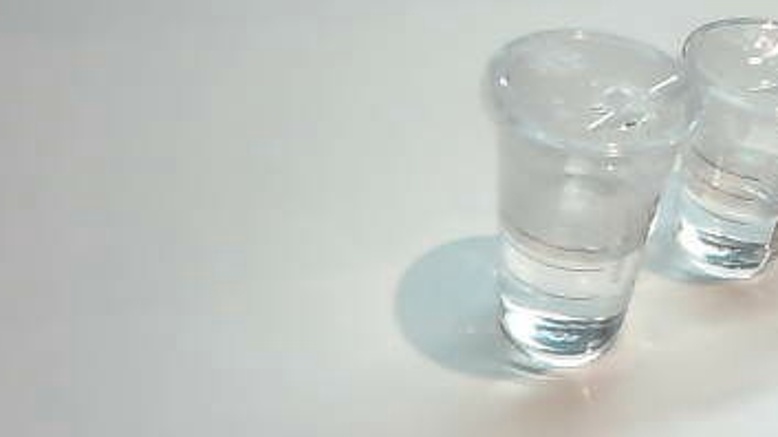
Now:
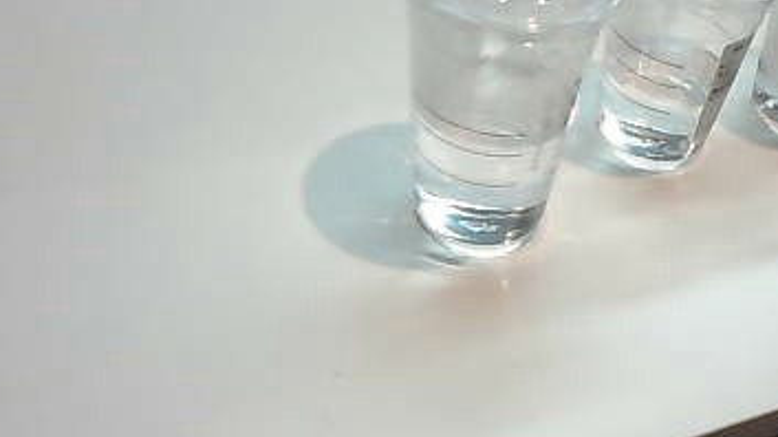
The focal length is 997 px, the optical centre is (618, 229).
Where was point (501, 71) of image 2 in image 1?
[584, 190]
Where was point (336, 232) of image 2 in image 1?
[425, 343]
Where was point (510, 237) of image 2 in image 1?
[591, 346]
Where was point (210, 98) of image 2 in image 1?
[310, 214]
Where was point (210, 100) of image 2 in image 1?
[310, 216]
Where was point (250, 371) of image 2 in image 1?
out of view
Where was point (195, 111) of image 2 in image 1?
[296, 227]
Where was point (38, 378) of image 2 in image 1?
out of view
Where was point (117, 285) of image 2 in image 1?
[223, 396]
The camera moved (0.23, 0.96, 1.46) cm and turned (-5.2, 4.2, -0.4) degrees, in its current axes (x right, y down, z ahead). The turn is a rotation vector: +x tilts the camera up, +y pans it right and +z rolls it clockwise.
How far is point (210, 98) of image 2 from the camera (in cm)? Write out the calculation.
In image 1: (310, 214)
Lens distortion: small
With the camera's turn undone = (310, 214) rotated by (5.2, -4.2, 0.4) degrees = (226, 119)
Disparity in y = 119 - 98 = 21 px
Pixels from centre = 119 - 229 = -110 px
Depth = (focal length · move down - pixels from centre · move ahead) / disparity = (997 · 0.96 - (-110) · 1.46) / 21 = (957.12 - (-160.6)) / 21 = 1117.72 / 21 = 53.2 cm
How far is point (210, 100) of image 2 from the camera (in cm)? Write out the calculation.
In image 1: (310, 216)
Lens distortion: small
With the camera's turn undone = (310, 216) rotated by (5.2, -4.2, 0.4) degrees = (226, 121)
Disparity in y = 121 - 100 = 21 px
Pixels from centre = 121 - 229 = -108 px
Depth = (focal length · move down - pixels from centre · move ahead) / disparity = (997 · 0.96 - (-108) · 1.46) / 21 = (957.12 - (-157.68)) / 21 = 1114.8 / 21 = 53.1 cm
